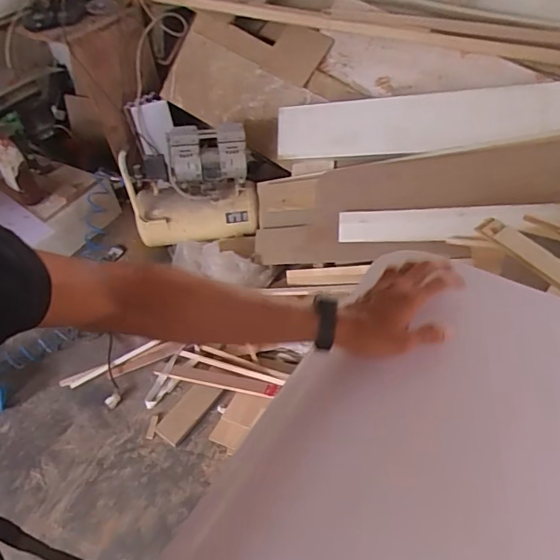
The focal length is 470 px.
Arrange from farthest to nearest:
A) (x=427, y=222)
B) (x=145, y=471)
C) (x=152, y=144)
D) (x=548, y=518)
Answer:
(x=152, y=144) → (x=427, y=222) → (x=145, y=471) → (x=548, y=518)

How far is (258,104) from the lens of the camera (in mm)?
1883

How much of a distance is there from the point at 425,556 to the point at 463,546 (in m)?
0.045

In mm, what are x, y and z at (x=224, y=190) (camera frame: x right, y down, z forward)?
(-218, -353, 1846)

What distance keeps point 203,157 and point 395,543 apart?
1490 mm

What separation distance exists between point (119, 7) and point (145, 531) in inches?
71.42

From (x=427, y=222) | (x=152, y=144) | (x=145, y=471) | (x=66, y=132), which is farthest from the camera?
(x=66, y=132)

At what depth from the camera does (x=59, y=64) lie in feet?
7.078

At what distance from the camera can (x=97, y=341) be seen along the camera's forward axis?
168.1cm

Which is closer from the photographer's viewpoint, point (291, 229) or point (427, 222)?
point (427, 222)

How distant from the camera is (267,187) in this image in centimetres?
185.3

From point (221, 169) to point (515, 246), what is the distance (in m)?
1.079

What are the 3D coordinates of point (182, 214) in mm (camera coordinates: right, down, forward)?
(-378, -255, 1824)

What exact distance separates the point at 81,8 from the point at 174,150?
66.8cm

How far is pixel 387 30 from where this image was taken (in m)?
1.668

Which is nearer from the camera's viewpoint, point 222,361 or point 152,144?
point 222,361

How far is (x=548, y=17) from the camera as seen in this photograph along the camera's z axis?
178.5cm

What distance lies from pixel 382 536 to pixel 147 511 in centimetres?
96.5

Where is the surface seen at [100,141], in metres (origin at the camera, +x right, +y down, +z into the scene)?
(-0.868, -0.669, 2.265)

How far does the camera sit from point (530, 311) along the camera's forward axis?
1.864 feet

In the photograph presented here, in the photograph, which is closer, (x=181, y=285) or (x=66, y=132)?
(x=181, y=285)

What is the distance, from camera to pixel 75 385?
1611mm

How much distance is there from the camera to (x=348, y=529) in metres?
0.545
